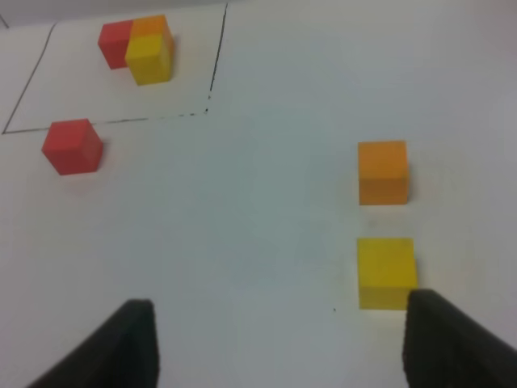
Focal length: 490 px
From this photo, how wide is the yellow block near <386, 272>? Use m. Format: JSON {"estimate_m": 0.041}
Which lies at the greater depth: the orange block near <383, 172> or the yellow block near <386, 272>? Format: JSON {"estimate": "orange block"}
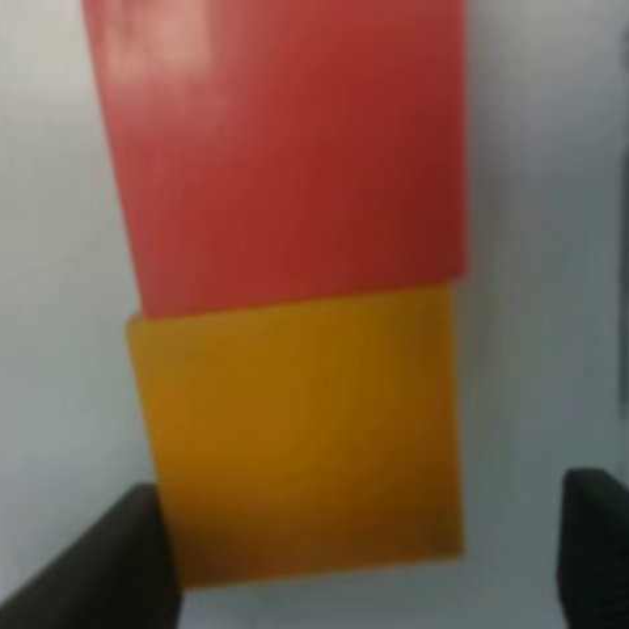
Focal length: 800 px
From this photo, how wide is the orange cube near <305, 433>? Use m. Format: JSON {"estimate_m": 0.038}
